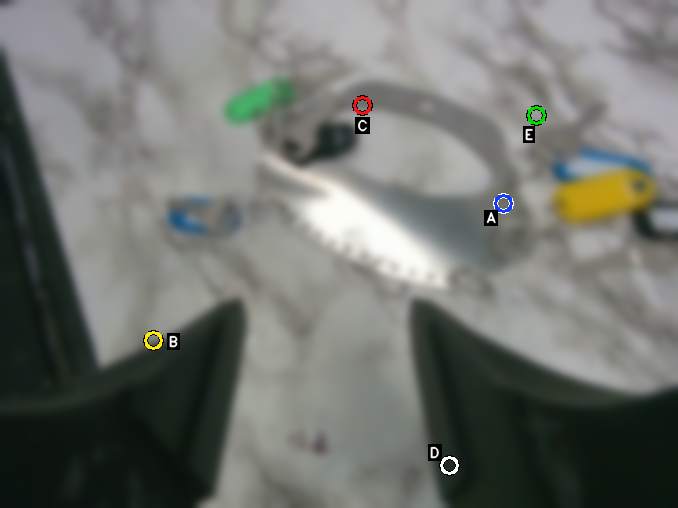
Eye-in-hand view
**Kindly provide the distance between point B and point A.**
8.3 inches

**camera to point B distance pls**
9.3 inches

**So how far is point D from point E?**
8.4 inches

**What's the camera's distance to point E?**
9.5 inches

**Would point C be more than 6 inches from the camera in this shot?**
yes

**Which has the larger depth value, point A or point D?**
point A

